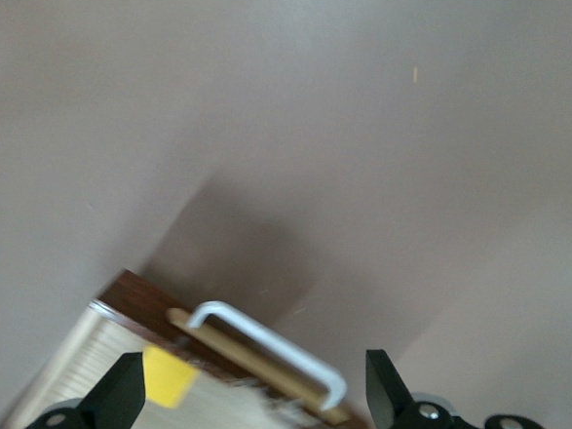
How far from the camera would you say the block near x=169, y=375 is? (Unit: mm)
336
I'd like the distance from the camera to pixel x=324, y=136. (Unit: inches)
17.1
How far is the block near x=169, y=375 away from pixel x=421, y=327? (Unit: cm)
33.2
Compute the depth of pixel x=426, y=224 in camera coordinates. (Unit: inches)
18.3
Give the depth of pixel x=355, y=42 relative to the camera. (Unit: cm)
40.8
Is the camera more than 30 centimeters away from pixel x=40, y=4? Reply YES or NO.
YES
